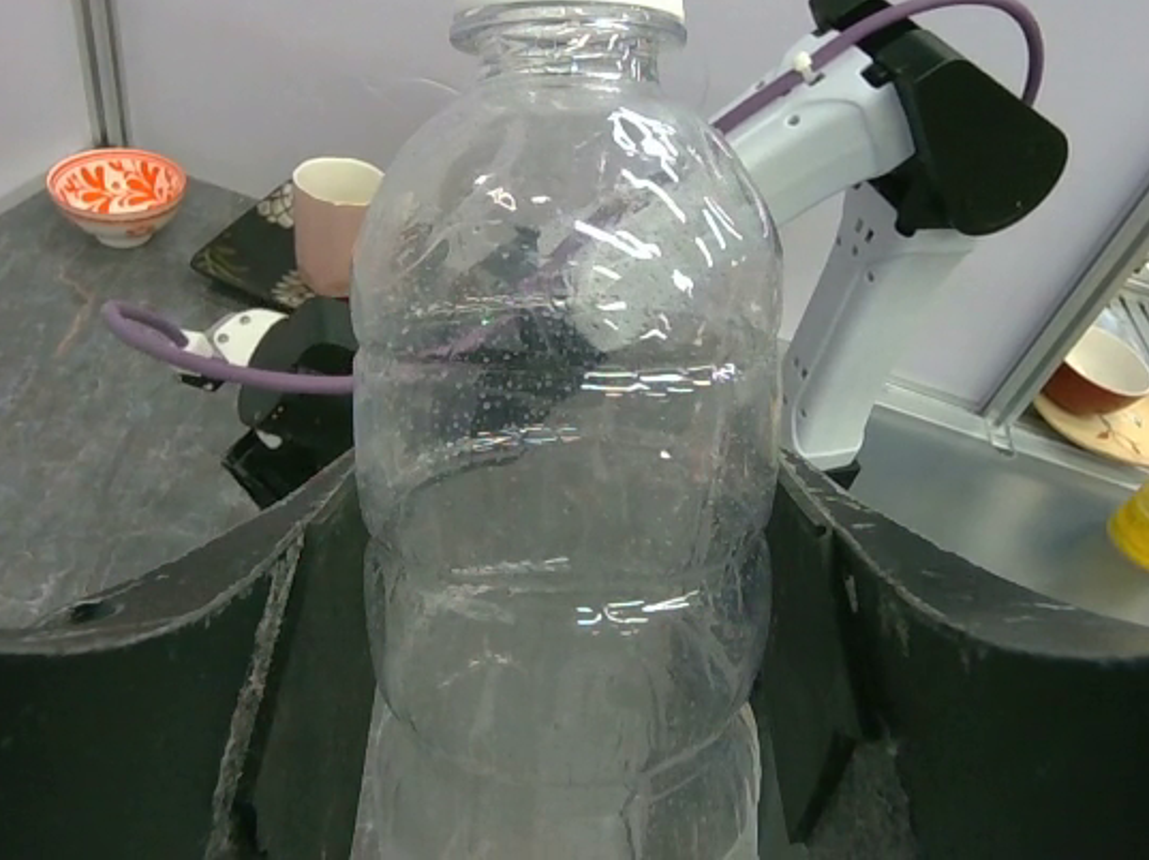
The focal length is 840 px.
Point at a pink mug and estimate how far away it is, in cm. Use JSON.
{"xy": [336, 187], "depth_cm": 75.6}
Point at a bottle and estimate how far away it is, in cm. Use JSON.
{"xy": [568, 262], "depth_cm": 9.1}
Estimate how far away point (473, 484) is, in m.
0.10
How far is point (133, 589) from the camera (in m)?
0.08
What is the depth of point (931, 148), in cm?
38.0
